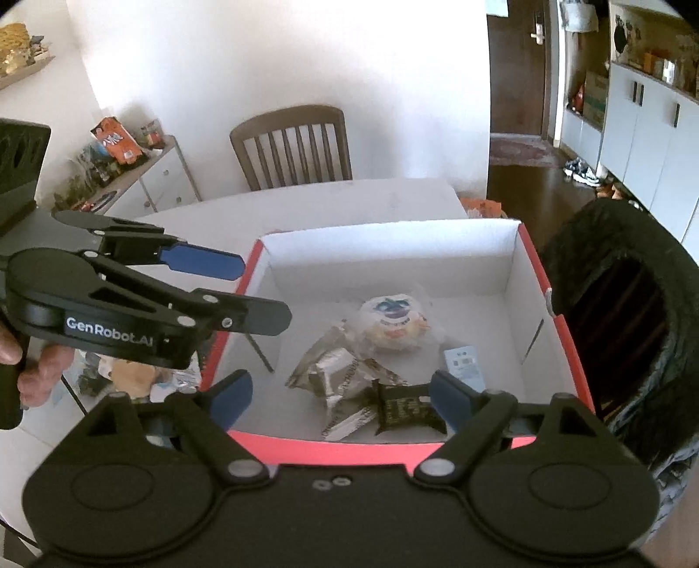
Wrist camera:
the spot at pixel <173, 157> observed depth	1175 mm
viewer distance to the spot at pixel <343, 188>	606 mm
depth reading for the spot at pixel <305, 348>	367 mm
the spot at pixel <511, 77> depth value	2044 mm
